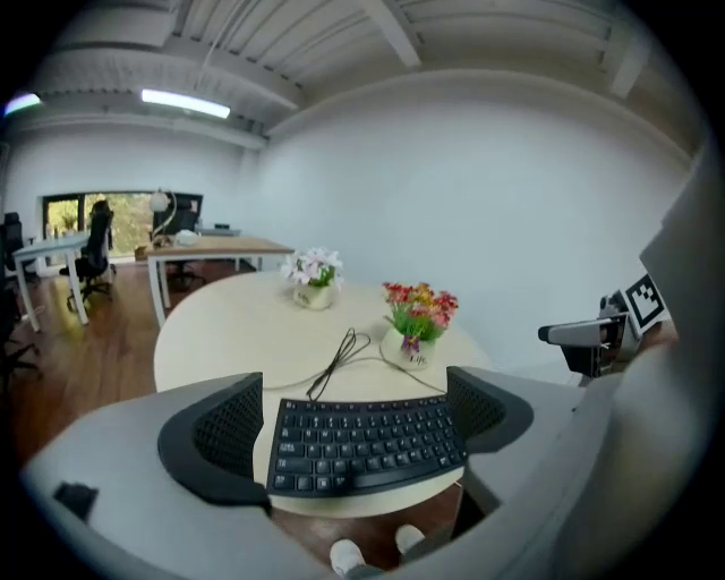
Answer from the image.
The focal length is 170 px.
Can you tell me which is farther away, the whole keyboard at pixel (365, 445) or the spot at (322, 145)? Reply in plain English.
Between the whole keyboard at pixel (365, 445) and the spot at (322, 145), the more distant from the lens is the spot at (322, 145).

